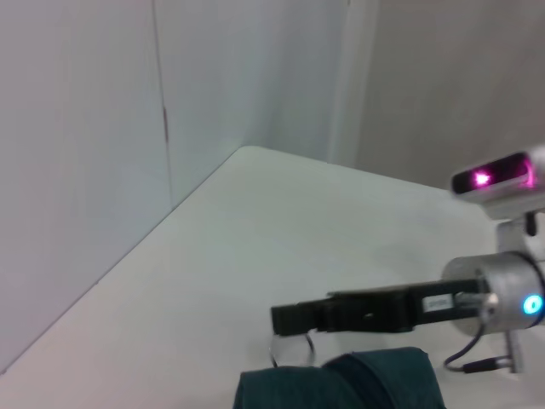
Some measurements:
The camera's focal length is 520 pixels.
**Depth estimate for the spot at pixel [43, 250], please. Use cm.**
about 48.1 cm

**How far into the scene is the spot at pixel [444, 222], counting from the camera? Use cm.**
about 70.7 cm

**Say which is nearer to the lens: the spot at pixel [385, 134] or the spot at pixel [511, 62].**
the spot at pixel [511, 62]

